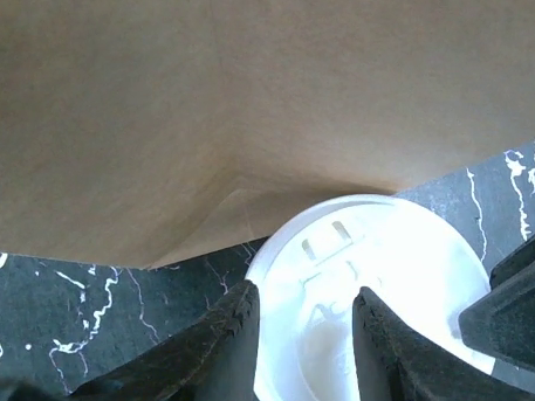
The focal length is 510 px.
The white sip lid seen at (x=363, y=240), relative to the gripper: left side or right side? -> Right, I think.
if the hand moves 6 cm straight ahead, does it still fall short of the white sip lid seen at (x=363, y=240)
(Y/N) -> N
